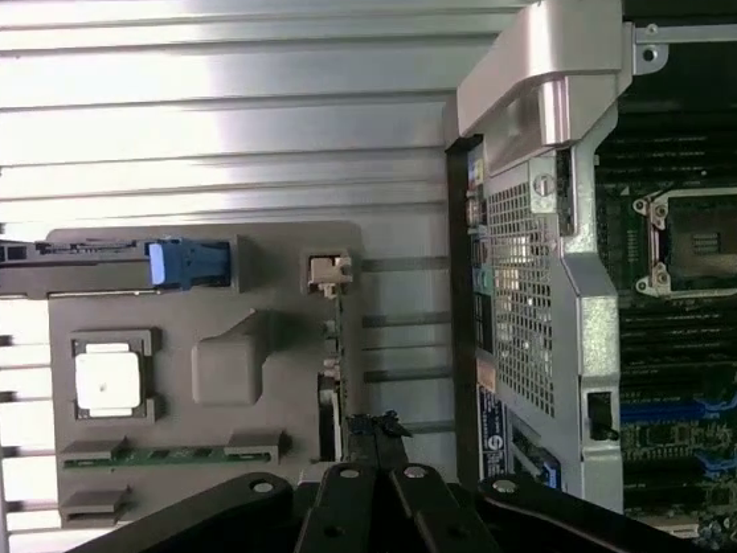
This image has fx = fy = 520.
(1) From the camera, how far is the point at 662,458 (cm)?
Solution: 37.4 centimeters
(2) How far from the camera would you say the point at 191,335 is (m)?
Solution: 0.361 meters
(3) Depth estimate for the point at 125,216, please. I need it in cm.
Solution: 36.4 centimeters
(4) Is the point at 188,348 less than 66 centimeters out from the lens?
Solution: Yes
